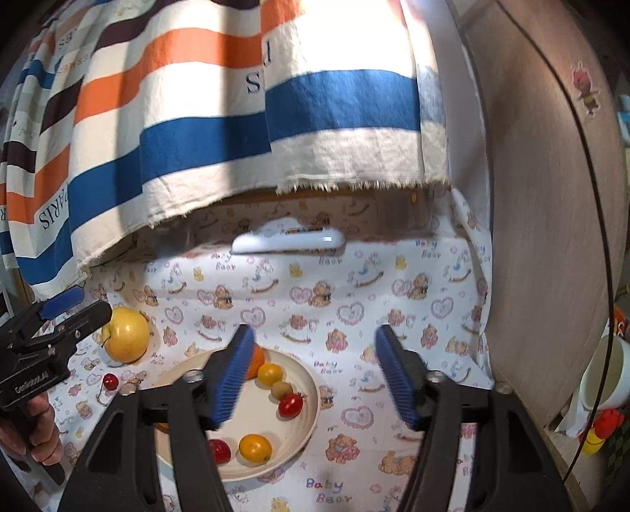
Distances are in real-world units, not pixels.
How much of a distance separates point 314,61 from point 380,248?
0.224 metres

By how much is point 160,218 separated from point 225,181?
0.100 metres

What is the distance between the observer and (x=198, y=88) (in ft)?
0.710

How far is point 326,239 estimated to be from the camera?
27.4 centimetres

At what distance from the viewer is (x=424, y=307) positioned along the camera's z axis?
0.992ft

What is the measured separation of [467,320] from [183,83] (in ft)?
1.592

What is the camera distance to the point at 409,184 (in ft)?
0.700

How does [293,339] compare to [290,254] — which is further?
[293,339]

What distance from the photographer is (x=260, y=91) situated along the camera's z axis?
28.0 cm

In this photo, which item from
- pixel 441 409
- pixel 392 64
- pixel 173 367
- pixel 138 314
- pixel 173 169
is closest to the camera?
pixel 441 409

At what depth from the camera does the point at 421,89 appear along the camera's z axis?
0.174m

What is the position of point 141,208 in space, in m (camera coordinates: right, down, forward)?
(-0.230, -0.066, 0.256)

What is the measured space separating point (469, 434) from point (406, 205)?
0.916 feet

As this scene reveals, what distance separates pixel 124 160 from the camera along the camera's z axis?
0.758ft

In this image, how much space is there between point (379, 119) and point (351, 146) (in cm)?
3.8

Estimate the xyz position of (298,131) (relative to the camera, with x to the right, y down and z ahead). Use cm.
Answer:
(-1.6, -11.8, 20.8)

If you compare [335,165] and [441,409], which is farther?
[335,165]

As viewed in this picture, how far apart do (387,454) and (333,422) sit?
0.065m

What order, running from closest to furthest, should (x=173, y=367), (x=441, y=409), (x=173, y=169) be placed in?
(x=441, y=409) → (x=173, y=169) → (x=173, y=367)

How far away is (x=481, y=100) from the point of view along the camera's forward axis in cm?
22.0

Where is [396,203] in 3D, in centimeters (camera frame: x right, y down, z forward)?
(10.5, -6.9, 29.8)

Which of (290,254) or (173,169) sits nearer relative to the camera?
(173,169)

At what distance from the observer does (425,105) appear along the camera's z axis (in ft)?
0.582
